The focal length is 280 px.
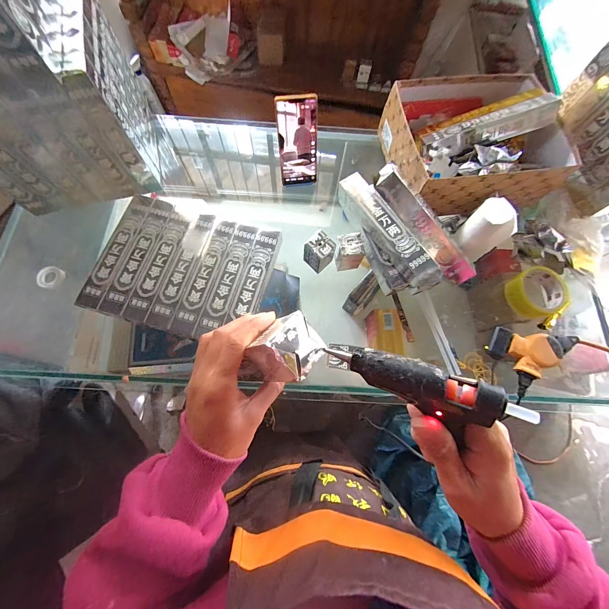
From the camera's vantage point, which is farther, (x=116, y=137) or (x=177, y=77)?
(x=177, y=77)

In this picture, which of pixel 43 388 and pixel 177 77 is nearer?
pixel 43 388

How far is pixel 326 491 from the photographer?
0.360 metres

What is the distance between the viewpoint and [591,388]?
1.138 metres

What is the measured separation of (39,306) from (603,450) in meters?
2.693

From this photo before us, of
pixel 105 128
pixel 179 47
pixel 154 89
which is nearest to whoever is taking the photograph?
pixel 105 128

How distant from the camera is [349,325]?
0.755 m

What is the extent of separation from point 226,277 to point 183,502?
0.329 metres

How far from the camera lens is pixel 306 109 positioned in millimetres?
482

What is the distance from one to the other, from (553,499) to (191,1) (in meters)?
2.677

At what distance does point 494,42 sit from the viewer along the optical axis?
103.0cm

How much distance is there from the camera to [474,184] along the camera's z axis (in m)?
0.490

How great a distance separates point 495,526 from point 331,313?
590 mm

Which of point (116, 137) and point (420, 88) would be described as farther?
point (420, 88)

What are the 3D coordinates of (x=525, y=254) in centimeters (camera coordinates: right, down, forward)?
(43.4, -9.7, 54.4)

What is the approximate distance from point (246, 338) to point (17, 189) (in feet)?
1.793

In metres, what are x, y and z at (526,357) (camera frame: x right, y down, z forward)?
(0.381, 0.091, 0.475)

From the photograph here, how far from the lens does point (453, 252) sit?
491 mm

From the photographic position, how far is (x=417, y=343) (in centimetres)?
71.6

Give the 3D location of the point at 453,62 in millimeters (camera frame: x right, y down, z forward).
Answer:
(651, -1057, 1214)

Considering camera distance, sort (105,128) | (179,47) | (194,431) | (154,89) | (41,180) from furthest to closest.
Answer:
(154,89) → (179,47) → (41,180) → (105,128) → (194,431)

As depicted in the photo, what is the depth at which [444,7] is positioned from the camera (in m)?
1.268

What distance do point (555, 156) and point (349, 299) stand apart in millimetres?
490
